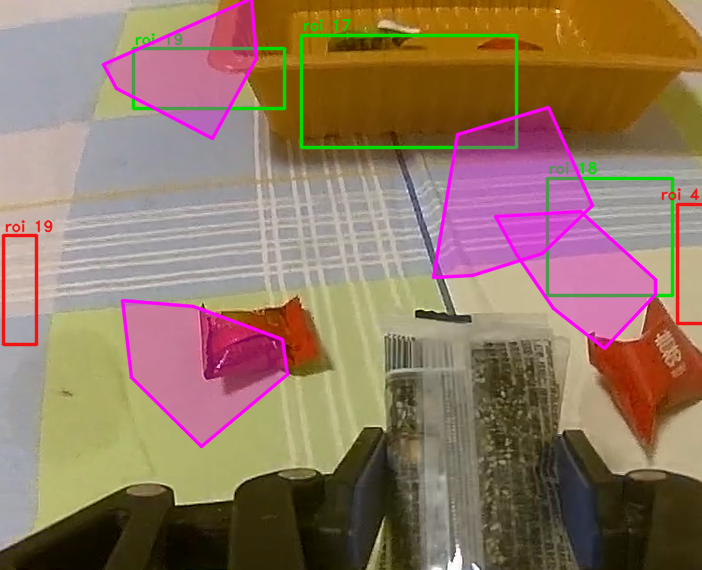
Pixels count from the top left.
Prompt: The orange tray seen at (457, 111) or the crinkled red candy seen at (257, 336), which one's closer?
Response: the crinkled red candy

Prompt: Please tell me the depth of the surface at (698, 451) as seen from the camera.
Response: about 24.7 centimetres

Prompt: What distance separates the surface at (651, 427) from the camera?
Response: about 24.0 centimetres

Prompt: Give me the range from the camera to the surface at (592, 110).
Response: about 37.0 centimetres

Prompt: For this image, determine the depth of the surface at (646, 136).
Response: about 38.7 centimetres

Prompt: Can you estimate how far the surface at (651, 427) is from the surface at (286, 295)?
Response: about 16.3 centimetres

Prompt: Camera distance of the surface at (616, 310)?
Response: about 29.8 centimetres

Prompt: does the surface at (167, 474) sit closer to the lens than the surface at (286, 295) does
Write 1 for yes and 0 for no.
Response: 1

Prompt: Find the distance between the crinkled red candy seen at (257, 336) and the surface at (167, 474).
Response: about 6.4 centimetres

